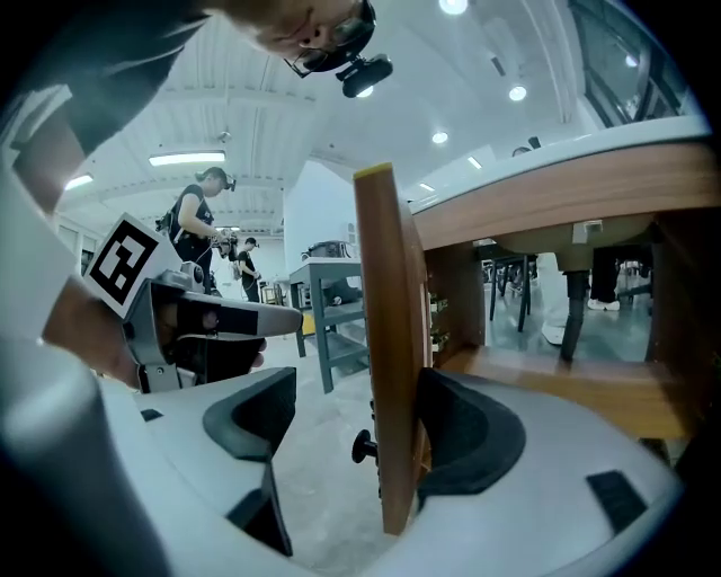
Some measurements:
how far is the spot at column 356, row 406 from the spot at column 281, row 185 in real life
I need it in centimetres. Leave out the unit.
362.7
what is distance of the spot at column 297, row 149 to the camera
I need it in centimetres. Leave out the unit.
213.7
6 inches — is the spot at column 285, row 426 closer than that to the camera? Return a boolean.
True
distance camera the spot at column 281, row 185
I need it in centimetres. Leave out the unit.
287.3
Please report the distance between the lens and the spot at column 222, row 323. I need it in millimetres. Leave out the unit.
107
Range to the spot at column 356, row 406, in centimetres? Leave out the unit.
75.0
